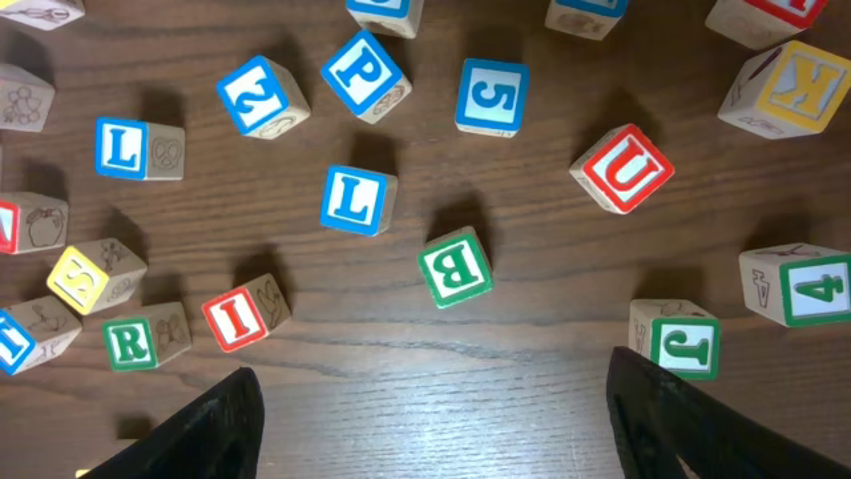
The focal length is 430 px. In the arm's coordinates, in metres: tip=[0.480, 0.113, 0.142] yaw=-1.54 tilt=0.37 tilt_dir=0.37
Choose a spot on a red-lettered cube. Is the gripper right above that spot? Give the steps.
Red-lettered cube: at (246, 312)
Going straight down, the gripper lands at: (453, 290)
Gap right in the picture ≈ -0.110 m
Gap up in the picture ≈ -0.016 m
Picture right, in the arm's axes = (cos(yaw), sin(yaw)) = (cos(-1.54), sin(-1.54)) = (0.031, -1.000)
Picture up, in the arm's axes = (-sin(yaw), cos(yaw)) = (1.000, 0.031)
Move = gap right × picture right + gap up × picture up = -0.110 × (0.031, -1.000) + (-0.016) × (1.000, 0.031) = (-0.019, 0.110) m
Goal = tip + move = (0.480, 0.113) + (-0.019, 0.110) = (0.461, 0.223) m
Distance to move = √((-0.019)² + 0.110²) = 0.112 m
Lined up (within 0.02 m)? 0.112 ≥ 0.02, so no
